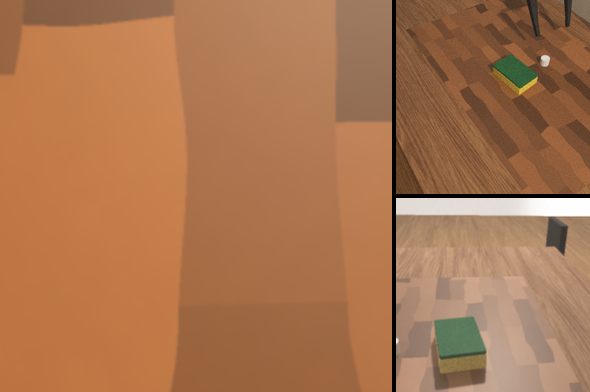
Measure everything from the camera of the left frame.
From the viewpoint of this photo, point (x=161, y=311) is 215mm away.
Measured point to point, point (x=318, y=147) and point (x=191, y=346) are 50mm apart.
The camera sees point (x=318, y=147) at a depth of 228mm.
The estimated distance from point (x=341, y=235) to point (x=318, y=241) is 5mm.
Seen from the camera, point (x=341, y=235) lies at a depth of 221mm.
